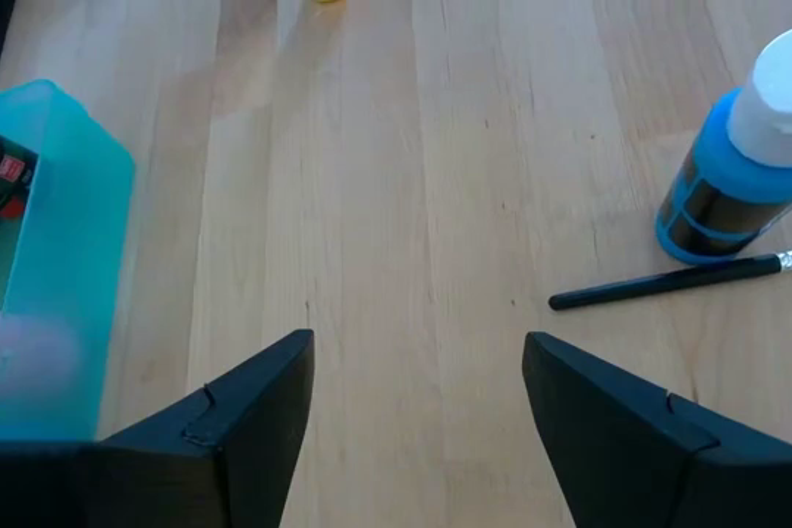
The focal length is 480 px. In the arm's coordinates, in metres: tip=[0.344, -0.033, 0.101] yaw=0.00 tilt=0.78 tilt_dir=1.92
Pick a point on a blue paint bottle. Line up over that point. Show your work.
Blue paint bottle: at (761, 159)
Going straight down, the gripper lands at: (479, 398)
Offset right in the image ≈ 0.088 m
Offset up in the image ≈ 0.048 m
Image right, in the arm's axes = (cos(yaw), sin(yaw)) = (cos(0.00), sin(0.00)) = (1.000, 0.000)
Image up, in the arm's axes = (-sin(yaw), cos(yaw)) = (0.000, 1.000)
Move = offset right × image right + offset up × image up = 0.088 × (1.000, 0.000) + 0.048 × (0.000, 1.000) = (0.088, 0.048) m
Goal = tip + move = (0.344, -0.033) + (0.088, 0.048) = (0.432, 0.015) m
Length of the move = √(0.088² + 0.048²) = 0.100 m
Lined up before the move (within 0.02 m)? 0.100 ≥ 0.02, so no
